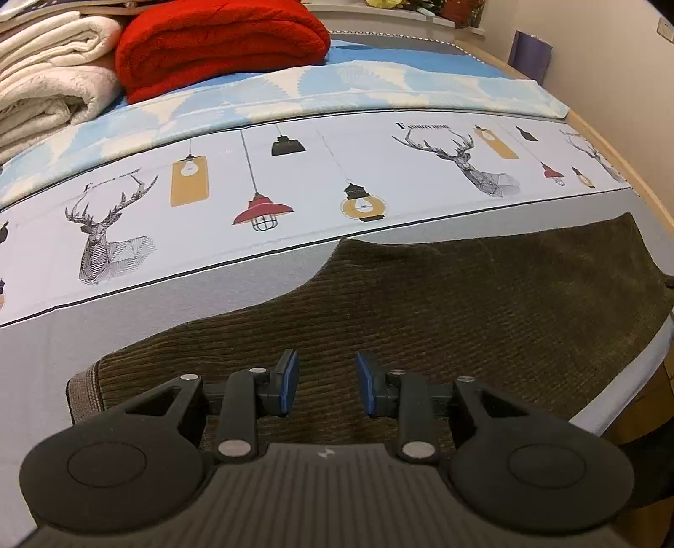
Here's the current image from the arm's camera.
1. What is the range offset of the surface at [287, 252] behind the surface at [171, 431]? (Unit: millimeters)
about 309 mm
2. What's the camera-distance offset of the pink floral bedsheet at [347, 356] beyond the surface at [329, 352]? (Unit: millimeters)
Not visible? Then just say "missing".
missing
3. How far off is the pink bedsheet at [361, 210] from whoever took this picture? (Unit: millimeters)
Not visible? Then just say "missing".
missing
4. In three-dimensional space, how far apart are the surface at [409, 441] and the printed bedsheet at [320, 177]? (Unit: millimeters)
Not visible? Then just say "missing".
about 439 mm
